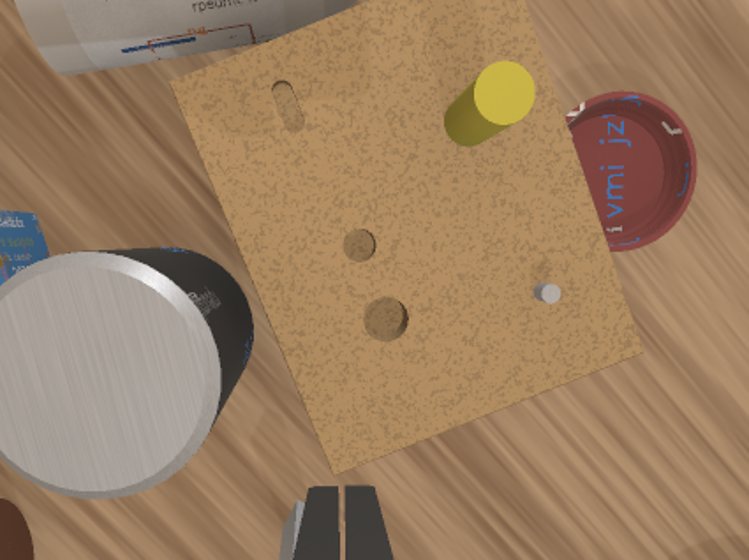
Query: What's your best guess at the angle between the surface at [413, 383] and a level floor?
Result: roughly 0 deg
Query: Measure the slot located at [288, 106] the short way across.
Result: roughly 0.007m
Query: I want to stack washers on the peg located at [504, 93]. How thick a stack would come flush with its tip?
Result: roughly 0.041m
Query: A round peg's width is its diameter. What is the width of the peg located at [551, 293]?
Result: roughly 0.006m
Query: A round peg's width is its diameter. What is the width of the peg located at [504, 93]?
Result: roughly 0.016m
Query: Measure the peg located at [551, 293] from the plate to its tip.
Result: roughly 0.008m
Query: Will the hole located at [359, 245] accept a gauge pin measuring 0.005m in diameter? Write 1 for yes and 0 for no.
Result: 1
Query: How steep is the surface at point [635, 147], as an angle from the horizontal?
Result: roughly 0 deg
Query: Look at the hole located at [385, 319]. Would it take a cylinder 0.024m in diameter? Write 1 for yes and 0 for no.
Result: 0
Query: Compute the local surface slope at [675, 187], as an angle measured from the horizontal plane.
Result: roughly 68 deg
